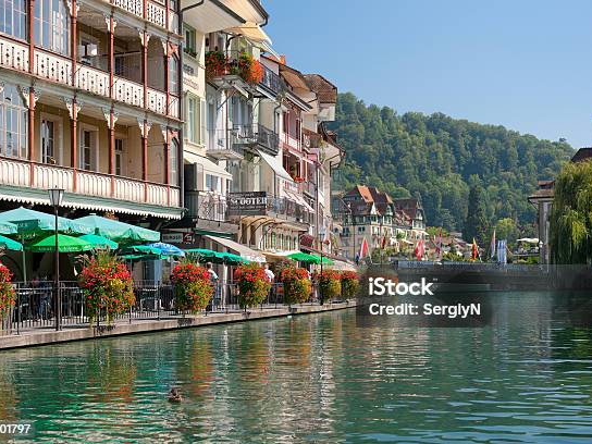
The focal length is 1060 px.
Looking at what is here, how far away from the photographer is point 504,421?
13719 mm

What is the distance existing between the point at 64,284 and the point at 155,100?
12.6 m

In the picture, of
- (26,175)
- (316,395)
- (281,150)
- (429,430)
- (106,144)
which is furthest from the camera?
(281,150)

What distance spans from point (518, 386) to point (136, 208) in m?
25.6

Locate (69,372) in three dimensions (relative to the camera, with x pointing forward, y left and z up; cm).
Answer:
(1948, 417, -277)

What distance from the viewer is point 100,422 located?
44.6 ft

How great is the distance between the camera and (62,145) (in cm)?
3881

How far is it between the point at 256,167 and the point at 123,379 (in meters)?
43.3

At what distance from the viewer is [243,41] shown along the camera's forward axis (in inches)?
2336

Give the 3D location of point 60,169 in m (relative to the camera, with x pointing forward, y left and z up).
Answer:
(35.78, 7.96, 1.78)

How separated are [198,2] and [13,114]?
51.2 feet

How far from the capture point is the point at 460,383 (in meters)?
17.9

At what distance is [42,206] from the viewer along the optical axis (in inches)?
1384

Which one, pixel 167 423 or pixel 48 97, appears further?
pixel 48 97

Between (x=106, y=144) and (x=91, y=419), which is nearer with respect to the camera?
(x=91, y=419)

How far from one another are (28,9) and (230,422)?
24.2 metres

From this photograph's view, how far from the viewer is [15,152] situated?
3391 cm

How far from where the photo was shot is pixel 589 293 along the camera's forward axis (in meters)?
74.8

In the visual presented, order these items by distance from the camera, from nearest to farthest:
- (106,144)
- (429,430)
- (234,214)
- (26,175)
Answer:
(429,430) → (26,175) → (106,144) → (234,214)

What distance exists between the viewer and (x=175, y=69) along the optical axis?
45281 mm

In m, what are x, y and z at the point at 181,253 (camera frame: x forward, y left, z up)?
(37.16, 4.03, -1.09)

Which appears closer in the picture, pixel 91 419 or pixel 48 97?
pixel 91 419

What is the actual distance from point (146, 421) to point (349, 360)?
916cm
